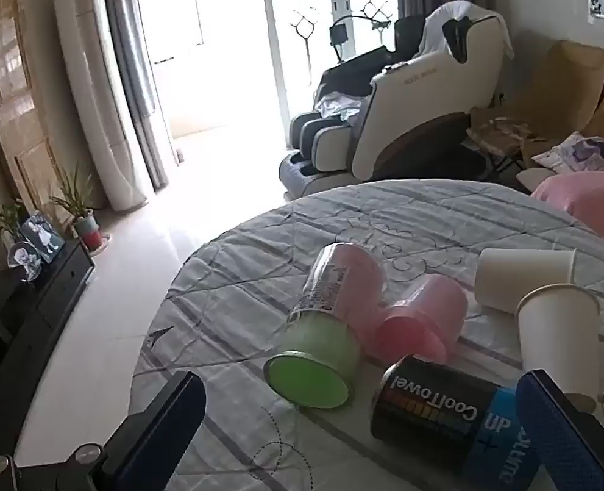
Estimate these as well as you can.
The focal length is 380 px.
the surface at (x=125, y=83) depth (cm): 228.5
the surface at (x=322, y=329) depth (cm): 25.4
the surface at (x=452, y=265) depth (cm): 37.2
